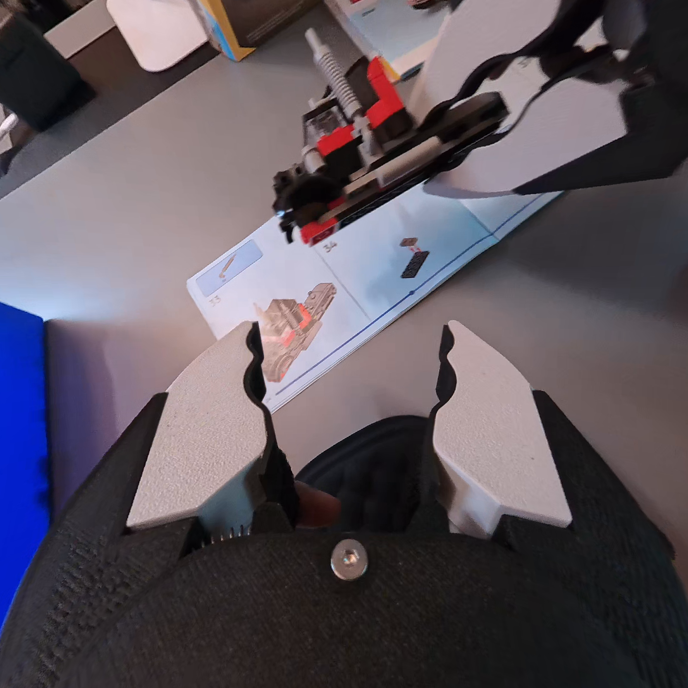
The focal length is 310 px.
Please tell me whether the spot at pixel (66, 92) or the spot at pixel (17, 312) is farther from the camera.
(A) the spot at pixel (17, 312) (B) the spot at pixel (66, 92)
B
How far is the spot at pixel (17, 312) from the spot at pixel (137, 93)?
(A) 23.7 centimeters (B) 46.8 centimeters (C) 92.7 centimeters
A
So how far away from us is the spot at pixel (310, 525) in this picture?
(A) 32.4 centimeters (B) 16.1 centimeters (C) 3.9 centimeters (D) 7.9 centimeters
B
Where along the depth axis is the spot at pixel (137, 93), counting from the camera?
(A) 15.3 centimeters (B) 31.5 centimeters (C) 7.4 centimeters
B
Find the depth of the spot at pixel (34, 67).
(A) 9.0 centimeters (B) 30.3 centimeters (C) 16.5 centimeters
B
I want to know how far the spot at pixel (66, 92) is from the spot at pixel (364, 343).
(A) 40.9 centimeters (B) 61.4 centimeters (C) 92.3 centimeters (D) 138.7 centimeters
A
